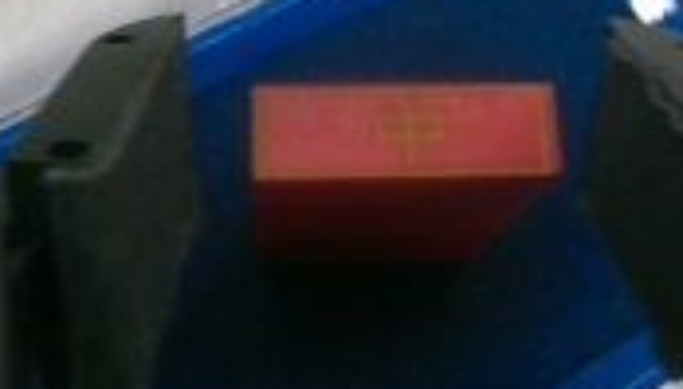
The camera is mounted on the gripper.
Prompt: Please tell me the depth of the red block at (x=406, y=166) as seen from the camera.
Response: 3.6 in

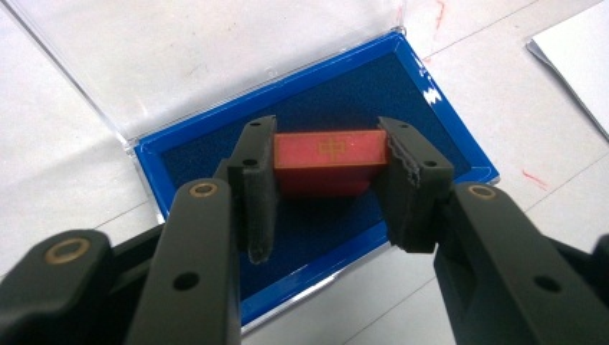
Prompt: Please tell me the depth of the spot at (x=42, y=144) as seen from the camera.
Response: 5.4 in

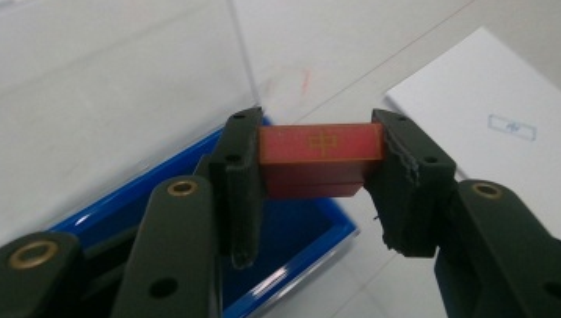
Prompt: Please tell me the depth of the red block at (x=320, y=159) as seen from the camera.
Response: 3.1 in

